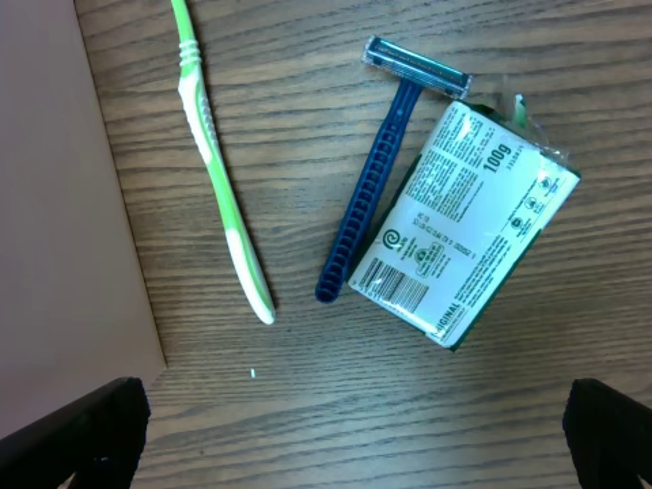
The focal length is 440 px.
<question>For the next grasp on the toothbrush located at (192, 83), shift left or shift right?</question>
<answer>Left.</answer>
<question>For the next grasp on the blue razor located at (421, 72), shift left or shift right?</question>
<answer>Right.</answer>
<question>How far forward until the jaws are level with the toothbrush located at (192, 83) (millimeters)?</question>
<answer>128 millimeters.</answer>
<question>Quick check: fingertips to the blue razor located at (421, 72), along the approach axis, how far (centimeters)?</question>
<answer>11.2 centimeters.</answer>
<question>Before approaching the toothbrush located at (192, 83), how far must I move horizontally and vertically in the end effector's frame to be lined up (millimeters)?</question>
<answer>Left 68 millimeters, up 55 millimeters.</answer>
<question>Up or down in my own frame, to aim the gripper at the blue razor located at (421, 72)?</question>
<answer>Up.</answer>
